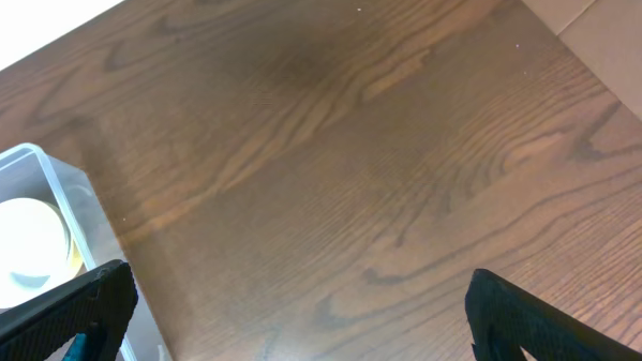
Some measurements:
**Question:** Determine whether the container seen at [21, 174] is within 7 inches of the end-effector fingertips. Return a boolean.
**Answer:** False

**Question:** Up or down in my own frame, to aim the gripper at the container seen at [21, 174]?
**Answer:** Down

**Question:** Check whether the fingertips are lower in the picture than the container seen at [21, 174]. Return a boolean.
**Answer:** True

